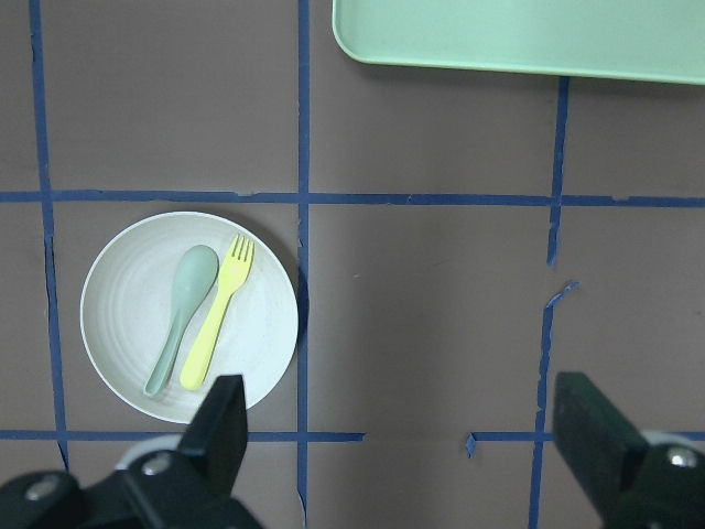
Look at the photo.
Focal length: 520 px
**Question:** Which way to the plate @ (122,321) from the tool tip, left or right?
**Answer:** left

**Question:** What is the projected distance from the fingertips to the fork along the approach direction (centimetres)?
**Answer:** ~31.2 cm

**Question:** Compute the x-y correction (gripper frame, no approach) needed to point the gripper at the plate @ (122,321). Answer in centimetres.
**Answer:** left by 24.7 cm, down by 8.5 cm

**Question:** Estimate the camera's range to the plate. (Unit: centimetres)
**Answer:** ~49.2 cm

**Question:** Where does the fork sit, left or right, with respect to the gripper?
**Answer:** left

